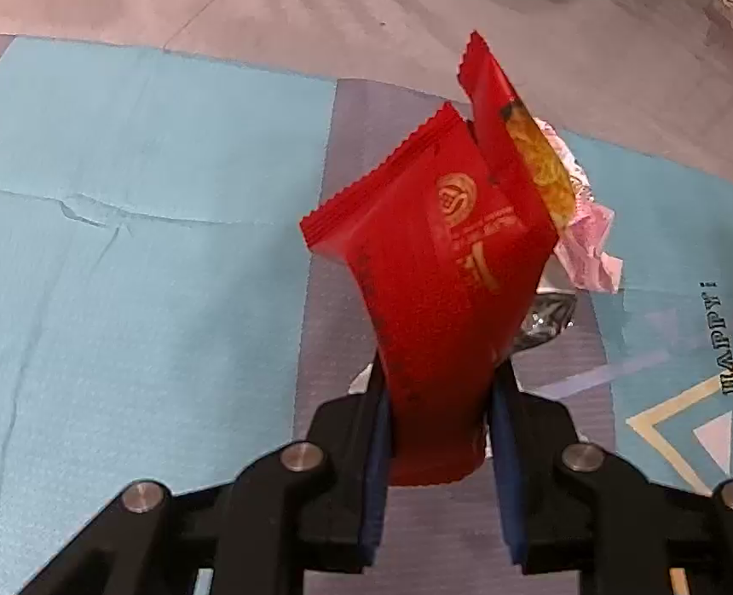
Find the depth of the red snack wrapper at (x=452, y=261). Give it in cm. A rough figure will do. Spell it out.
Answer:
eight centimetres
Would you say the spot at pixel (x=718, y=125) sits under 230 centimetres away from the camera? Reply YES or NO.
Answer:
YES
Which one's further back, the spot at pixel (x=417, y=563) or the pink wrapper at (x=592, y=244)?
Answer:
the pink wrapper at (x=592, y=244)
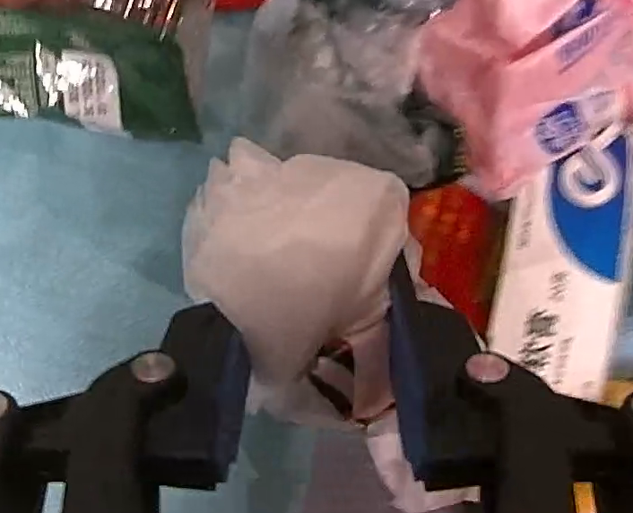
Find the depth of the spot at pixel (x=169, y=103). Give it in cm. A rough figure will do. Spell it out.
Answer:
thirteen centimetres
Would you say the white-and-blue box at (x=571, y=259) sits under 32 centimetres away from the camera? Reply YES or NO.
Answer:
YES
Which one's further back, the spot at pixel (x=55, y=303) or the green snack bag at (x=25, y=53)?
Answer:
the spot at pixel (x=55, y=303)
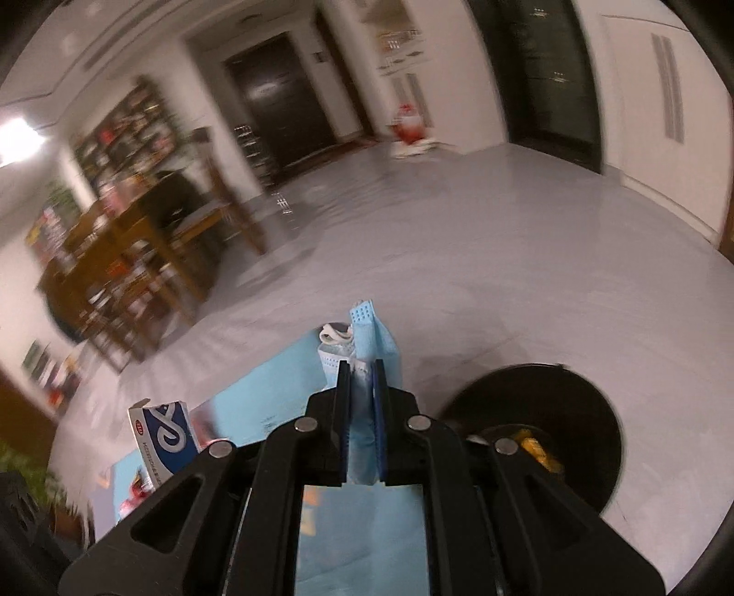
Find the depth of the blue face mask at (x=367, y=339). Give it in cm. A rough figure will do. Spell it out.
Answer:
twelve centimetres
Would you say the black bin at (x=573, y=412) sits under 9.7 centimetres away from the camera? Reply YES or NO.
Answer:
NO
Which one's further back, the spot at pixel (x=350, y=383) or the spot at pixel (x=566, y=223)?
Answer:
the spot at pixel (x=566, y=223)
